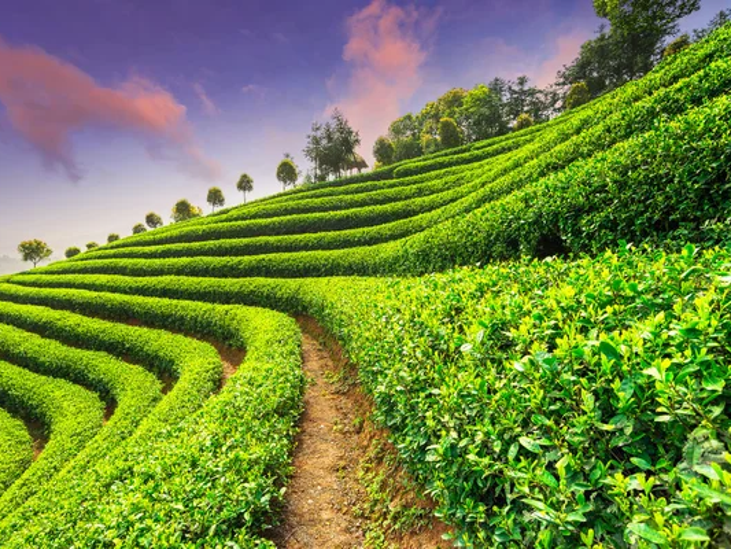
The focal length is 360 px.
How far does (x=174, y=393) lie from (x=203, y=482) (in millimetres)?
7330

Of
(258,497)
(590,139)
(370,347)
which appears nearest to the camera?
(258,497)

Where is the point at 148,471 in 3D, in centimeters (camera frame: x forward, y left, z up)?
(549, 340, -308)

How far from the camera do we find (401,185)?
3230 cm

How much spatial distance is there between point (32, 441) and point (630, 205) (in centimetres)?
2113

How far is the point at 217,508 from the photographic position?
435cm

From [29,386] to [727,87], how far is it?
26.8 metres

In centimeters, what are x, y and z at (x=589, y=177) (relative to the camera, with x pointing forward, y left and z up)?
(802, -496, 215)

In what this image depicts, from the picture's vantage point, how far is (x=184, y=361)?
13.7 m

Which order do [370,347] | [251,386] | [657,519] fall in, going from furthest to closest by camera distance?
1. [251,386]
2. [370,347]
3. [657,519]

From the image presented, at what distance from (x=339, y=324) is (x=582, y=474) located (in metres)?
8.64

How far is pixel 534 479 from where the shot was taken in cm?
240

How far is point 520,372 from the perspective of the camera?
299 cm

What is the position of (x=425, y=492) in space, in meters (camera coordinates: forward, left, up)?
(3.91, -0.66, -2.38)

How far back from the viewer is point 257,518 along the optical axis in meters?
4.66

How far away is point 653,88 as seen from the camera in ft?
39.5

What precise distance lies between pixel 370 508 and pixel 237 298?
1580cm

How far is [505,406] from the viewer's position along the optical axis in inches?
118

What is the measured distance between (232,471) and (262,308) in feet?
41.7

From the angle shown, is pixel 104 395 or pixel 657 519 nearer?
pixel 657 519

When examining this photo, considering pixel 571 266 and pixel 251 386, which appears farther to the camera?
pixel 251 386

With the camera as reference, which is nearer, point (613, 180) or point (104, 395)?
point (613, 180)

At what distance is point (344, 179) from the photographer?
42.1 metres
